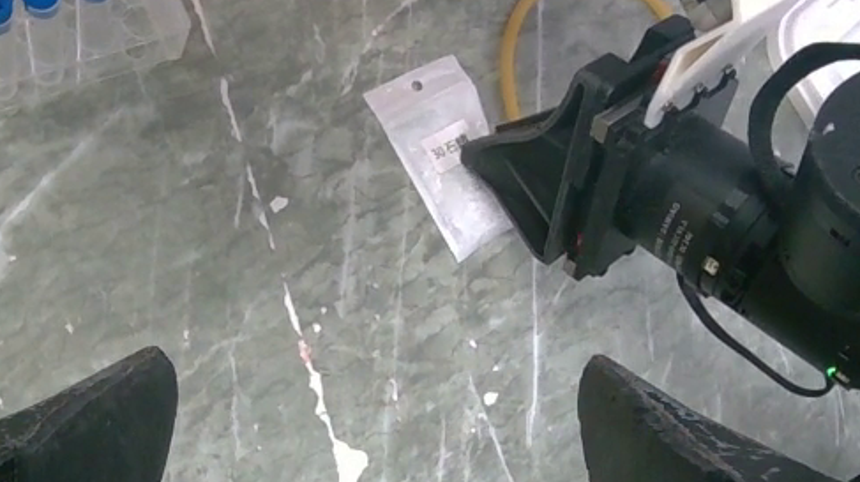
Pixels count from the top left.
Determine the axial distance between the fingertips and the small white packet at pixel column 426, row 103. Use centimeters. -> 23.6
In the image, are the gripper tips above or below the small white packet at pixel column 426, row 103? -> below
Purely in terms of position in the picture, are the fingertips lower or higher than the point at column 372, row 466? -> higher
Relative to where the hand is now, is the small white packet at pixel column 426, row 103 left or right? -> right
